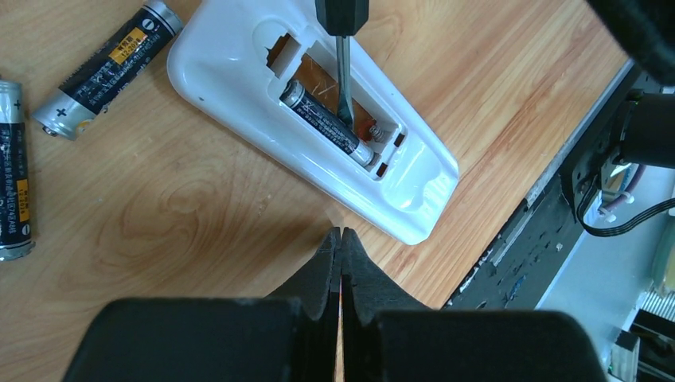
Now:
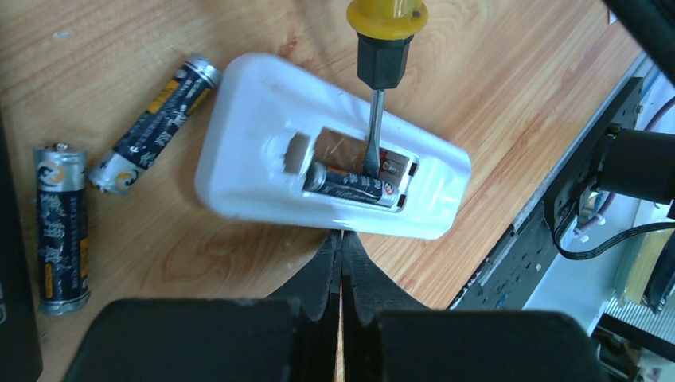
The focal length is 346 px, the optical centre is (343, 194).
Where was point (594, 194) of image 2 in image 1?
[619, 169]
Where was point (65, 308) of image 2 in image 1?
[3, 254]
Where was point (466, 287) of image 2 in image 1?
[477, 266]
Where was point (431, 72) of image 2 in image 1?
[416, 22]
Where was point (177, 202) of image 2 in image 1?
[130, 150]
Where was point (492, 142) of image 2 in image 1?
[494, 105]
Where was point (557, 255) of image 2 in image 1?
[582, 234]
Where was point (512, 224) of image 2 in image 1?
[525, 199]
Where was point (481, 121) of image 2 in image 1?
[479, 80]
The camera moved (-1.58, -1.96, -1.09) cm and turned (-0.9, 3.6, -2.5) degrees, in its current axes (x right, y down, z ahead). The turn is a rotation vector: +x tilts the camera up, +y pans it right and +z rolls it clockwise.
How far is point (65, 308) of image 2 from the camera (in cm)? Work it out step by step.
In image 1: (3, 254)
Lens distortion: small
Corrected for the turn = (3, 254) rotated by (0.9, -3.6, 2.5) degrees = (-44, 236)
Disparity in x = -44 - 65 = -109 px
Pixels from centre = -44 - 343 = -387 px
Depth = (focal length * move right - pixels from centre * move ahead) / disparity = (346 * (-1.58) - (-387) * (-1.09)) / (-109) = (-546.68 - 421.83) / (-109) = -968.51 / (-109) = 8.9 cm
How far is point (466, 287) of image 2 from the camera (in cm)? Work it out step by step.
In image 1: (477, 266)
Lens distortion: small
Corrected for the turn = (477, 266) rotated by (0.9, -3.6, 2.5) degrees = (449, 264)
Disparity in y = 264 - 287 = -23 px
Pixels from centre = 264 - 194 = 70 px
Depth = (focal length * move down - pixels from centre * move ahead) / disparity = (346 * (-1.96) - 70 * (-1.09)) / (-23) = (-678.16 - (-76.3)) / (-23) = -601.86 / (-23) = 26.2 cm
